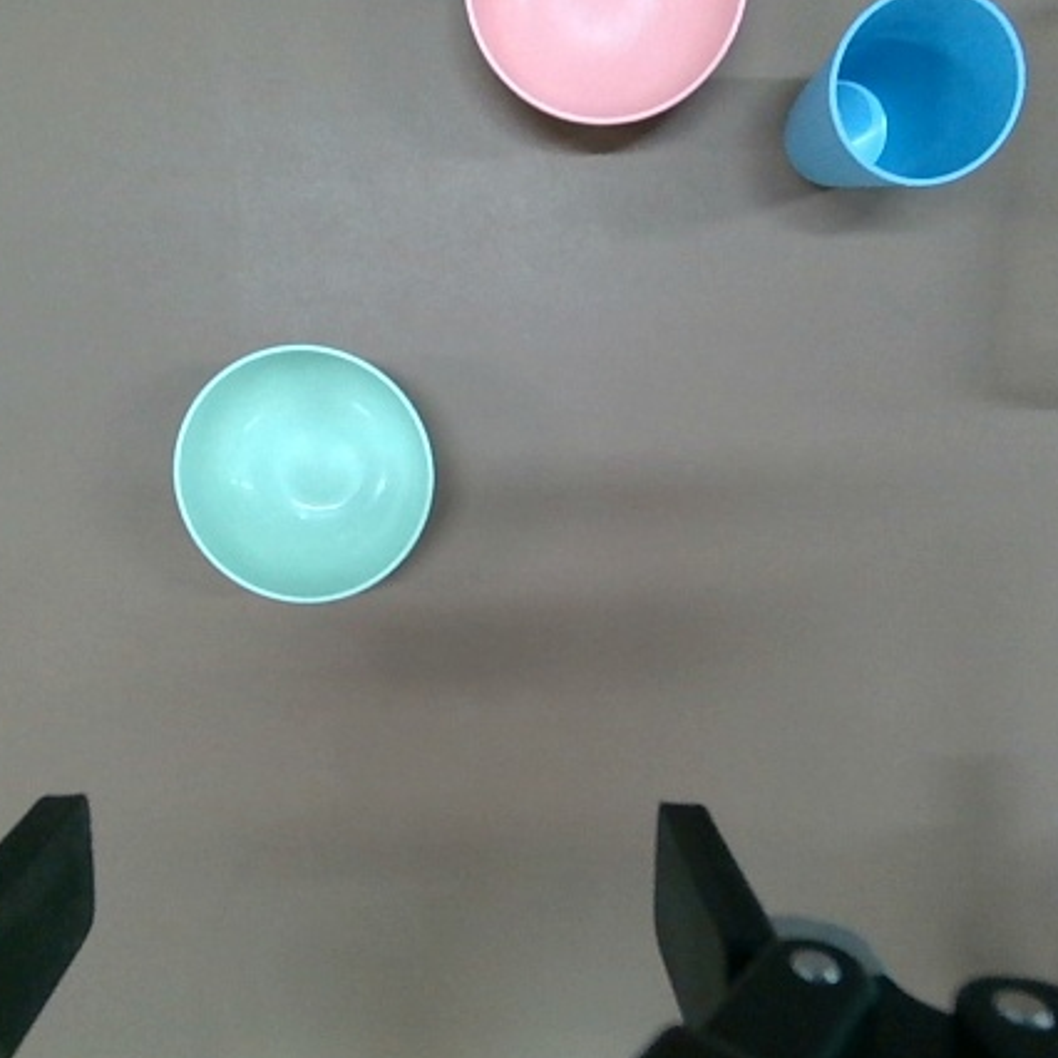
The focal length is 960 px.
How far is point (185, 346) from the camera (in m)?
0.539
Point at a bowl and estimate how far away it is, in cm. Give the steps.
Position in the image: (304, 458)
Endpoints: (175, 474), (433, 474)
Span in pixels = 433 - 175 = 258 px
Physical span ≈ 13.6 cm
Distance from the camera = focal length · physical span / span in pixels = 960 · 13.6 / 258 = 50.6 cm
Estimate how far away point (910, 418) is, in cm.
53.5
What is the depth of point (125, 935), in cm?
59.8
